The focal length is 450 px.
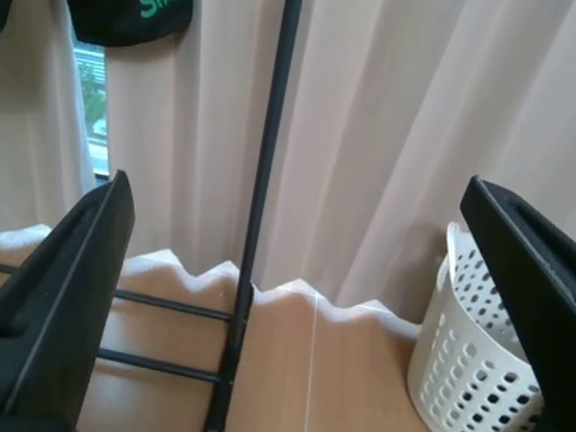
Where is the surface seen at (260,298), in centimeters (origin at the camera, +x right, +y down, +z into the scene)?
(-6.8, 21.0, 115.3)

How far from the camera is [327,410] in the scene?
94.5cm

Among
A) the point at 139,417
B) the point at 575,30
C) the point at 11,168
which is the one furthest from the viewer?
the point at 11,168

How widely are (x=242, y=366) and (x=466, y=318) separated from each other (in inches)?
18.80

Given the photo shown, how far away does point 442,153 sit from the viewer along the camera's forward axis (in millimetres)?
924

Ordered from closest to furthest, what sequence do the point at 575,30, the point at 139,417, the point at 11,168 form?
the point at 575,30, the point at 139,417, the point at 11,168

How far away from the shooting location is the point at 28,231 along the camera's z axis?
1.146 meters

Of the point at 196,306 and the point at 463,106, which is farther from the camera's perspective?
the point at 196,306

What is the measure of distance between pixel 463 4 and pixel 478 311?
0.706 meters

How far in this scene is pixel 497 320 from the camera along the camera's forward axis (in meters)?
1.107

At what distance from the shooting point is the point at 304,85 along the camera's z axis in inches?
32.15

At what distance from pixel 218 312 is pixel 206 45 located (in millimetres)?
597

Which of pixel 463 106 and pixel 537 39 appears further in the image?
pixel 463 106

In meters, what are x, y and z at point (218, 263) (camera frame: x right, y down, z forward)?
(-0.176, 0.123, 1.161)

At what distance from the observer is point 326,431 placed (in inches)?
35.72

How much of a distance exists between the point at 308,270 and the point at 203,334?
0.316m

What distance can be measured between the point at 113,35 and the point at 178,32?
13.5 cm

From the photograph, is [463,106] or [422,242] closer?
[463,106]

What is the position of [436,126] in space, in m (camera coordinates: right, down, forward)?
(0.281, -0.169, 0.866)

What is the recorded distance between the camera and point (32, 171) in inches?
41.05

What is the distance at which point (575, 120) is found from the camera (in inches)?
32.86

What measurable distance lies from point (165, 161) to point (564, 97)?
0.780m

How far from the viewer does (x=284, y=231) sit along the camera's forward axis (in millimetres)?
1043
